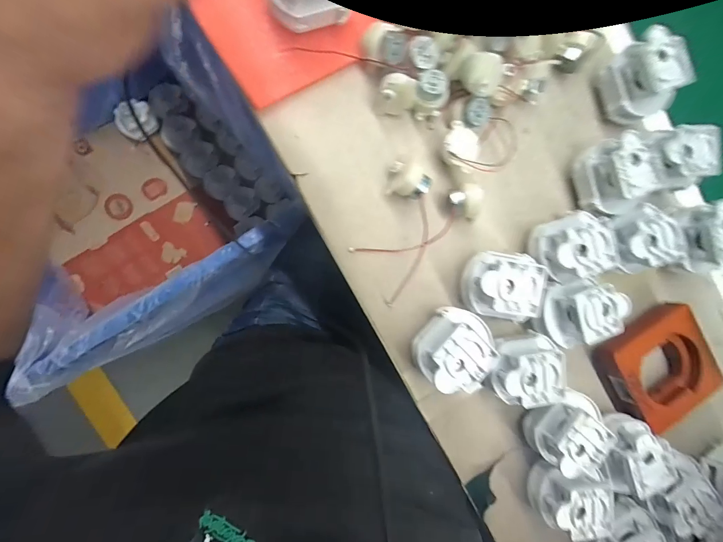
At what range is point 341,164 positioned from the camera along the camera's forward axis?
0.302m

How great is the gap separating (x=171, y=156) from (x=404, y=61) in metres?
0.599

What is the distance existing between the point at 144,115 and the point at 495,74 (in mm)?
668

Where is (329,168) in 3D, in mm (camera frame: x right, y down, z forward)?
(-29, -92, 300)

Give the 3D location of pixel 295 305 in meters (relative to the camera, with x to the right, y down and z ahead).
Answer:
(-0.088, 0.046, 0.446)

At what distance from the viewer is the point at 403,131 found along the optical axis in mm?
312

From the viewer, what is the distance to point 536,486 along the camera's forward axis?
0.322 meters

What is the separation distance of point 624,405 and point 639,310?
10.1cm

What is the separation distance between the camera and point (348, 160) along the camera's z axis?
0.303 m

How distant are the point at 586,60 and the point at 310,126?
27.2 centimetres

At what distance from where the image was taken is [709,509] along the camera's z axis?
0.319m

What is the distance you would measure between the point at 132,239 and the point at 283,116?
57.7cm

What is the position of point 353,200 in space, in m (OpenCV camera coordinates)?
(-0.007, -0.065, 0.307)

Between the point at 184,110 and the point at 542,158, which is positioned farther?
the point at 184,110

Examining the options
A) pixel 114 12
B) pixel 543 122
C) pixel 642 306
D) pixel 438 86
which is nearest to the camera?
pixel 114 12

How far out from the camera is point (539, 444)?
0.312m

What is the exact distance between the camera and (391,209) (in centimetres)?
31.1

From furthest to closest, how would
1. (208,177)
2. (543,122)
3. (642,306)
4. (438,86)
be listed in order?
(208,177), (642,306), (543,122), (438,86)

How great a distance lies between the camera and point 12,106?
4.99 inches

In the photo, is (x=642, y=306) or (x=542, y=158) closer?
(x=542, y=158)

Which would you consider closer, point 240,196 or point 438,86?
point 438,86

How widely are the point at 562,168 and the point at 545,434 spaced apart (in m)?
0.255

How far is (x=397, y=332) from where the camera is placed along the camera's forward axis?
31.8 centimetres
